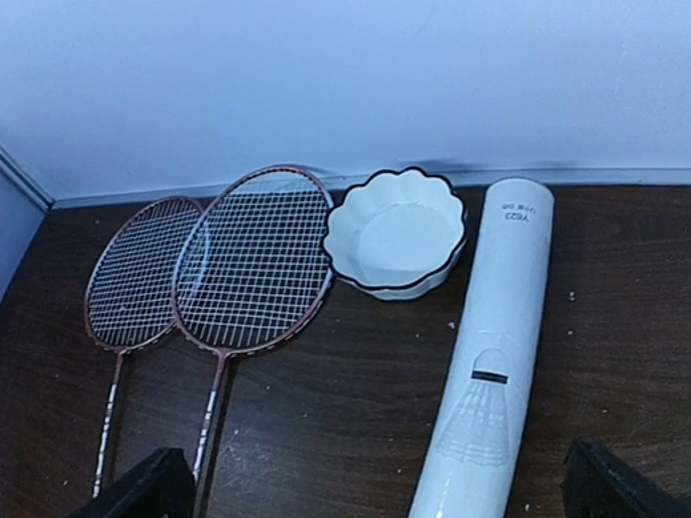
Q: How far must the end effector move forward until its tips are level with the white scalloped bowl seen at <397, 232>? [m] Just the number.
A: 0.359
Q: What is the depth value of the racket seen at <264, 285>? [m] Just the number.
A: 0.472
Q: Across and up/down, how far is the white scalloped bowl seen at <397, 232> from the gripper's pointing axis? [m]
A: 0.025 right, 0.092 down
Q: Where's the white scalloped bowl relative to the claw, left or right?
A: right
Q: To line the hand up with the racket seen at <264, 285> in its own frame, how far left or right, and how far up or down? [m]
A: 0.115 left, 0.149 down
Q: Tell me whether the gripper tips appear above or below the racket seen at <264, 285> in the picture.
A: below
